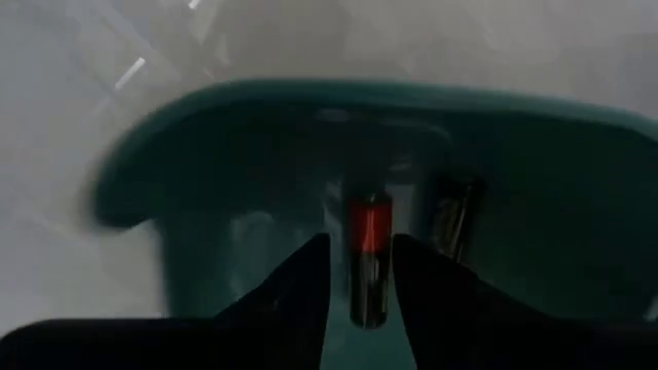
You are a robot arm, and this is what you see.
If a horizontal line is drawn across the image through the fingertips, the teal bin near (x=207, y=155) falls above it.
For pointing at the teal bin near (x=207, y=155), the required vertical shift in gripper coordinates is up.
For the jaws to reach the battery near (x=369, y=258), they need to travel 0.002 meters right, 0.006 meters down and 0.001 meters forward.
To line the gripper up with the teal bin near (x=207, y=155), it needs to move 0.051 meters left.
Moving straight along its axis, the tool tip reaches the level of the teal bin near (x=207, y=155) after 0.009 meters.
